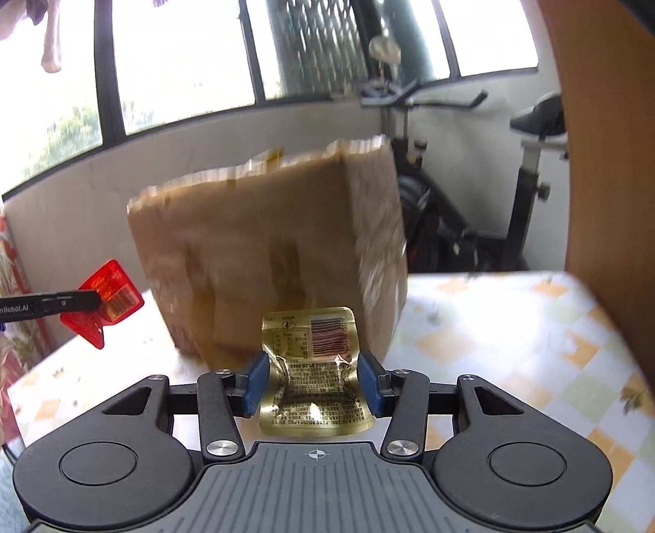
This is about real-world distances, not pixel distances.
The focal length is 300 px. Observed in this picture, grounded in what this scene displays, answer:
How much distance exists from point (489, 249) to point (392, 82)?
1147mm

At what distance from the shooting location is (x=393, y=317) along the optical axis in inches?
12.79

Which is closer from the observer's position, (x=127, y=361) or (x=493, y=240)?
(x=127, y=361)

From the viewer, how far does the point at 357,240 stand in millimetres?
220

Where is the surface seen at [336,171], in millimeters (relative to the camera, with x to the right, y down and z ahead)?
(16, -79, 201)

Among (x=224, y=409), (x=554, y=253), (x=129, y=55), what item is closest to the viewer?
(x=224, y=409)

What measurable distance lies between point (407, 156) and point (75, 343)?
1.23 meters

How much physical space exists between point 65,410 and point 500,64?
5.582ft

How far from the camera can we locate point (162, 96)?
3.653ft

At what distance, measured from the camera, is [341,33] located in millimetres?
1409

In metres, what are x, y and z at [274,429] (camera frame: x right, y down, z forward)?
(-0.017, 0.060, 0.121)

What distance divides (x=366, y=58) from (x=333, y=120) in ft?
1.94

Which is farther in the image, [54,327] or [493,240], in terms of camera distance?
[54,327]

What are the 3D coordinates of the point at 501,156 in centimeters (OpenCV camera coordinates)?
(72.6, -51.0, 94.9)

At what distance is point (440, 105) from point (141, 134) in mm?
1313

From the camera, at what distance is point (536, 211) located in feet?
2.89

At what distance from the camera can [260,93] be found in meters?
1.28

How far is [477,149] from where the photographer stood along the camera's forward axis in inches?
41.09

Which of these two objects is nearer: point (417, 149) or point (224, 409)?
point (224, 409)

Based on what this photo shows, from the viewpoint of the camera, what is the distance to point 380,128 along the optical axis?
4.743ft

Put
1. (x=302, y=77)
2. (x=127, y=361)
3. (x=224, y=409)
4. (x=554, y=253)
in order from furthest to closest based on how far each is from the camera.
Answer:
(x=302, y=77) > (x=554, y=253) > (x=127, y=361) > (x=224, y=409)

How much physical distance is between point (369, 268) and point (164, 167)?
1.17 m

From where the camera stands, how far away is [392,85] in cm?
110.7
